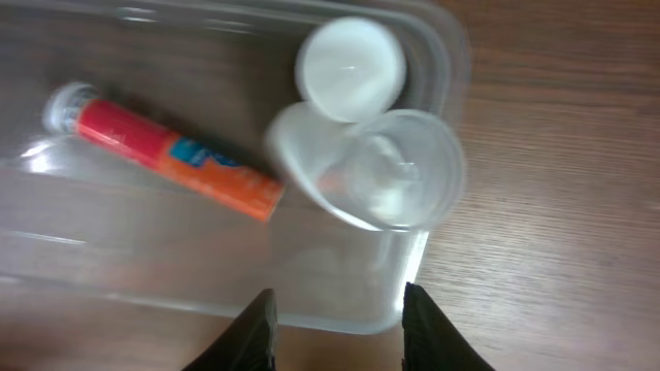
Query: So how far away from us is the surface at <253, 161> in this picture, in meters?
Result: 0.229
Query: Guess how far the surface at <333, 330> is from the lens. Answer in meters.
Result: 0.276
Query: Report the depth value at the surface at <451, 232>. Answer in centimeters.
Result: 23.8
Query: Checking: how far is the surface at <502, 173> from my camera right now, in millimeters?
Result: 221
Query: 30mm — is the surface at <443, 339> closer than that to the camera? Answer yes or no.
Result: No.
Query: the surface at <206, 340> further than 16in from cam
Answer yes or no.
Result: No.
